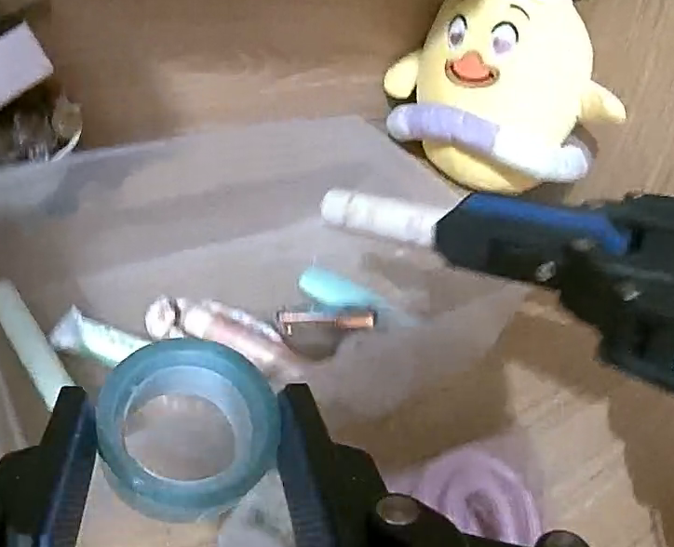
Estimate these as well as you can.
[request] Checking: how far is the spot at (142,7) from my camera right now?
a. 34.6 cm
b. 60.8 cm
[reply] a.
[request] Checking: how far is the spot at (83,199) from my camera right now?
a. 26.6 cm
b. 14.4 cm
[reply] a.
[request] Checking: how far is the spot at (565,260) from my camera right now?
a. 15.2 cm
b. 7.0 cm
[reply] a.
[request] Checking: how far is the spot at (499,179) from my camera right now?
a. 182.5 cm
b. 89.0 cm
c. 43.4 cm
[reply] c.
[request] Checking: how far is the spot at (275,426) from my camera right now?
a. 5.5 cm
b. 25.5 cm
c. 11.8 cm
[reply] c.
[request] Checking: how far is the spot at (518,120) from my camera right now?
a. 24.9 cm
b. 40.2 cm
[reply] b.
